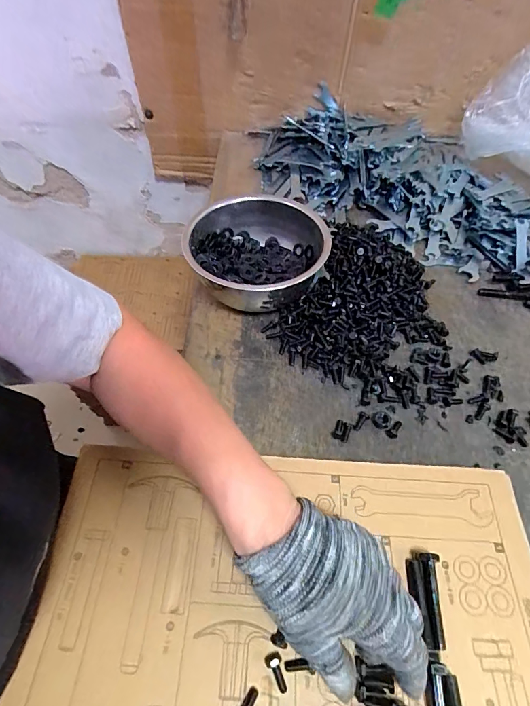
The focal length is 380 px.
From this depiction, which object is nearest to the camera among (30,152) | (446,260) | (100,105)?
(446,260)

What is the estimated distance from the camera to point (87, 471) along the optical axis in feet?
1.073

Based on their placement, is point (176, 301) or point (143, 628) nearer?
point (143, 628)

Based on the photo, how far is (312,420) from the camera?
390mm

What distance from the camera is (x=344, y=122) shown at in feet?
2.178

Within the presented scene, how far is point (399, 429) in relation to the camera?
384 millimetres

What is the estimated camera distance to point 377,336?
447 millimetres

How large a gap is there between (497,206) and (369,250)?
251 millimetres

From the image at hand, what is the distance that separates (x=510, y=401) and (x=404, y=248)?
0.253 metres

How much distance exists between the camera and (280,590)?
22.3cm

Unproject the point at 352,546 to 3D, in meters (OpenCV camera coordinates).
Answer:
(0.056, 0.124, 0.243)

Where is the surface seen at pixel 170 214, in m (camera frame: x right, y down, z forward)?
(-0.223, -0.329, 0.897)

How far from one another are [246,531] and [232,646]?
10.1 cm

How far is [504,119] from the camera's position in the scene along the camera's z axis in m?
0.660

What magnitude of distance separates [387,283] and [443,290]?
93 mm

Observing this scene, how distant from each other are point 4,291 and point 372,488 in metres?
0.314

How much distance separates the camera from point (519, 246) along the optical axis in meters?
0.557

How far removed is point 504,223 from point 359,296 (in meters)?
0.287

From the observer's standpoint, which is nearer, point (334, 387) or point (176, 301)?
point (334, 387)

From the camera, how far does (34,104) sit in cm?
70.2

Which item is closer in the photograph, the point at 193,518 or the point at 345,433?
the point at 193,518

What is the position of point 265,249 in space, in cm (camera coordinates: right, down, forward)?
(0.0, -14.4, 52.8)

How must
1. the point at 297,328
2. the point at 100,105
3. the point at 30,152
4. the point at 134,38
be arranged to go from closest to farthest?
the point at 297,328
the point at 134,38
the point at 100,105
the point at 30,152
